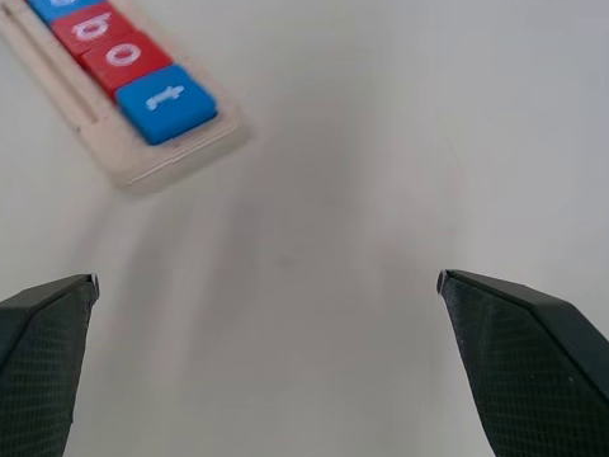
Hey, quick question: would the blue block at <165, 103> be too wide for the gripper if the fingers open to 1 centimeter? yes
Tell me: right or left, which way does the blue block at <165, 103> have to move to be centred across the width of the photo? right
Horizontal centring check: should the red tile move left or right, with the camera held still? right
